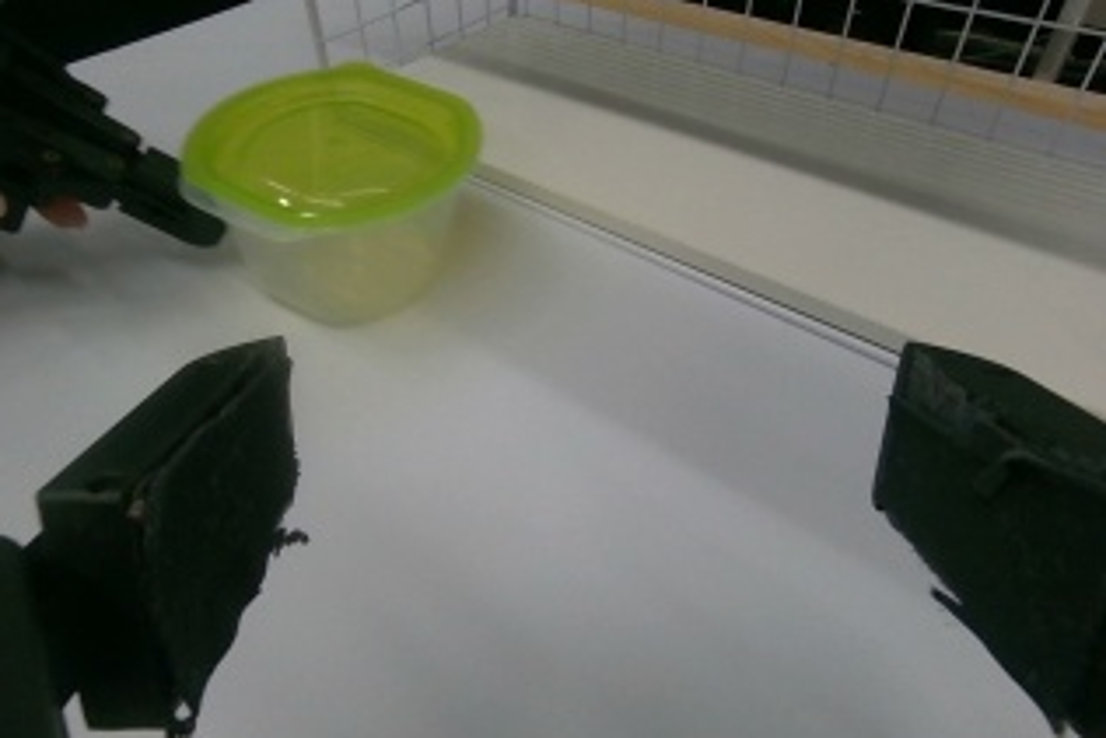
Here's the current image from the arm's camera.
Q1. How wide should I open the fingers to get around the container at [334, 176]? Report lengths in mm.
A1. about 103 mm

